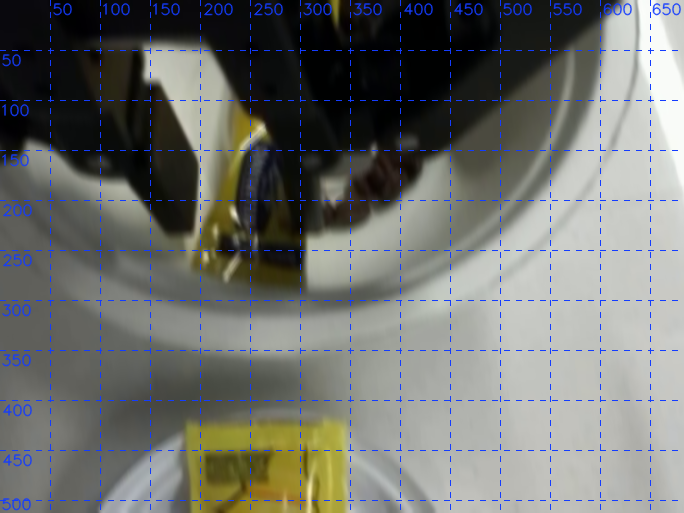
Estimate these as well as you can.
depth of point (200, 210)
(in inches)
Approximately 7.0 inches
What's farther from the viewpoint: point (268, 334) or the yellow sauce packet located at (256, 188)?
The yellow sauce packet located at (256, 188)
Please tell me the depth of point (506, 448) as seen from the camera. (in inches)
Approximately 6.6 inches
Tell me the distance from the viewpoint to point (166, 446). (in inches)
Approximately 6.1 inches
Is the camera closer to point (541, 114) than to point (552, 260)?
Yes
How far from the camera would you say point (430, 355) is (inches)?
Approximately 6.9 inches
